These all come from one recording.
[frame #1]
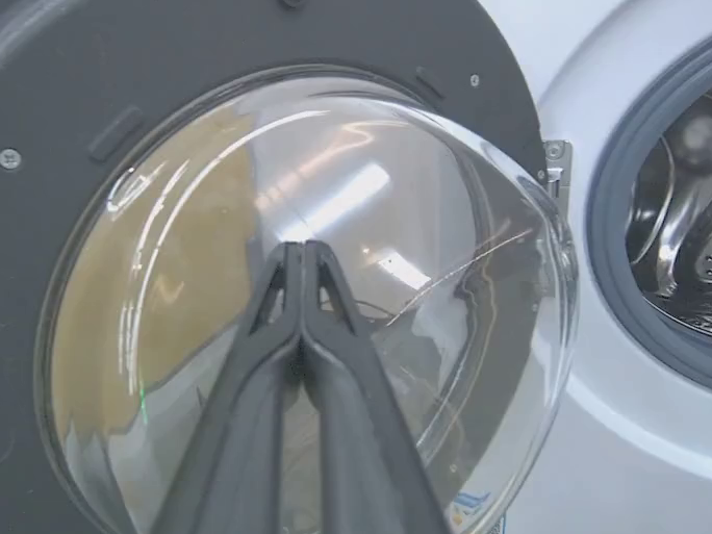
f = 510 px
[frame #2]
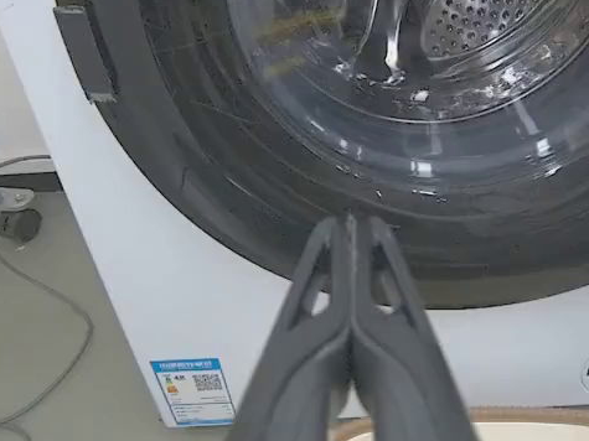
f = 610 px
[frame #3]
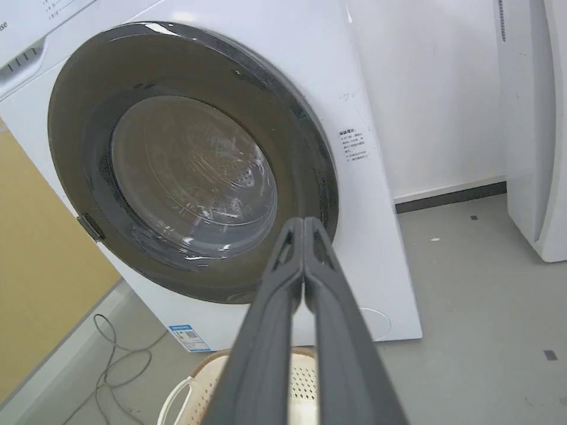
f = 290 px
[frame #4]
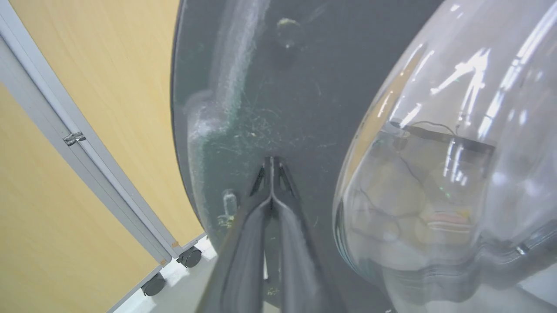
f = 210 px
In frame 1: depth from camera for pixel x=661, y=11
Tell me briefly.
I'd say 38.3 cm.
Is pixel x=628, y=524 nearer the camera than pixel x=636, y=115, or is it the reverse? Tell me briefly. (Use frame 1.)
Should be pixel x=636, y=115.
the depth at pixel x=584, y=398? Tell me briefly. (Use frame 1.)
51.7 cm, roughly.
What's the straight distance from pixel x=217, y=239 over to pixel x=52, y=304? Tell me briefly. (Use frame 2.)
It's about 55.6 cm.
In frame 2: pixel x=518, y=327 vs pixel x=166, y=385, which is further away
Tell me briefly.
Pixel x=166, y=385 is deeper.
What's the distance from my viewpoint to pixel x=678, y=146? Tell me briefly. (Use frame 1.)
Looks like 72.8 cm.
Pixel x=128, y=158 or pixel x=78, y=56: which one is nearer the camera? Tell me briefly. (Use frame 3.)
Pixel x=78, y=56 is nearer.
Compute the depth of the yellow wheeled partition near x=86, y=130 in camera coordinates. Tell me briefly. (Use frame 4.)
It's 39.9 cm away.
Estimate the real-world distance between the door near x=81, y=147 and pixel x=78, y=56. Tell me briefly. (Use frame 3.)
My estimate is 15.3 cm.
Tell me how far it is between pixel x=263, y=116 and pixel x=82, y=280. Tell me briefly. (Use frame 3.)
Somewhere around 112.2 cm.
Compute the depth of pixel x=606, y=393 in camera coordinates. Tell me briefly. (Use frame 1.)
Close to 52.0 cm.
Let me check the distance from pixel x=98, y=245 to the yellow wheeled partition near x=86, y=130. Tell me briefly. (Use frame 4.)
Somewhere around 28.7 cm.
